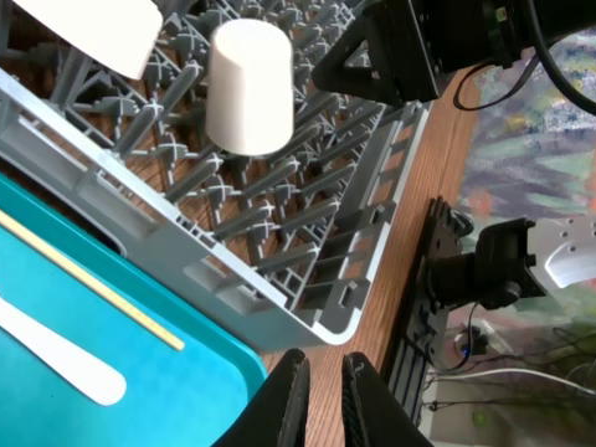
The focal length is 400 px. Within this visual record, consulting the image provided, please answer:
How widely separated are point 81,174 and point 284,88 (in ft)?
0.51

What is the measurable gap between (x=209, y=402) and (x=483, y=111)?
887 millimetres

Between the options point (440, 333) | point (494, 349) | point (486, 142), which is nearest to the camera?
point (440, 333)

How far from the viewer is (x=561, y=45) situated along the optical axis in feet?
2.54

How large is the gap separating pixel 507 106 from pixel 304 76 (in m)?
0.64

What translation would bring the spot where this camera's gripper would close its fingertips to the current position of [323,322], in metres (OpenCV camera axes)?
(0.017, 0.051, 0.250)

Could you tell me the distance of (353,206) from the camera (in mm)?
443

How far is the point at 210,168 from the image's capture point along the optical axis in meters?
0.30

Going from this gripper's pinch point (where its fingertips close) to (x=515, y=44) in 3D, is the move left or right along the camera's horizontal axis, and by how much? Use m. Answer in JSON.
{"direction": "right", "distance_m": 0.123}

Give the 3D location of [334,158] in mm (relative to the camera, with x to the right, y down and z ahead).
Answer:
(43, -75, 463)

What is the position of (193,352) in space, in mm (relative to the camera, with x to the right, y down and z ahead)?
(-86, 106, 338)

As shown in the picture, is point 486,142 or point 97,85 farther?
point 486,142

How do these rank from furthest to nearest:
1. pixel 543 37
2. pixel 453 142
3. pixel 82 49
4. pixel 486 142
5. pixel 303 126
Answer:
pixel 486 142 → pixel 453 142 → pixel 303 126 → pixel 82 49 → pixel 543 37

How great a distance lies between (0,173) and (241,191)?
0.18 m

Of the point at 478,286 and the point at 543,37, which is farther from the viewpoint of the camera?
the point at 478,286

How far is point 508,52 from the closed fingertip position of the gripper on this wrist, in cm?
23.1

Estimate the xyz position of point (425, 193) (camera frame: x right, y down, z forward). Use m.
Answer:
(0.197, -0.047, 0.612)

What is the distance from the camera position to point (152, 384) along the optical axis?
31.2cm

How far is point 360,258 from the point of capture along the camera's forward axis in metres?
0.37

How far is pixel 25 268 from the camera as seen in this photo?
28.3 cm

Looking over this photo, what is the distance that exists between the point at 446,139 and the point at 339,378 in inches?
18.50

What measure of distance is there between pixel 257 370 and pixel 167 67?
277 mm

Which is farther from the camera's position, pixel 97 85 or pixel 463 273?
pixel 463 273

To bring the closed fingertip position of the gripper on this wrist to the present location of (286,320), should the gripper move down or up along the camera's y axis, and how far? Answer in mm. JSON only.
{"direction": "down", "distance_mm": 37}

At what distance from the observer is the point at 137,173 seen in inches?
13.69

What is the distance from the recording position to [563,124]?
33.75 inches

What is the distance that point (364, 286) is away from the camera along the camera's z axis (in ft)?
1.14
